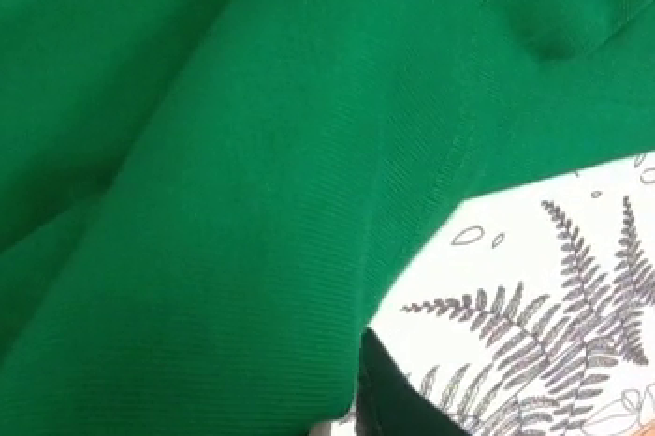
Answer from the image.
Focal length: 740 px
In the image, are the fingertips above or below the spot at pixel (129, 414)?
above

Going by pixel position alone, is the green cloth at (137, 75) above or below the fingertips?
above

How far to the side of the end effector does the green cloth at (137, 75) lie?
3.3 centimeters to the left

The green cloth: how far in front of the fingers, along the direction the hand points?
1.7 centimeters

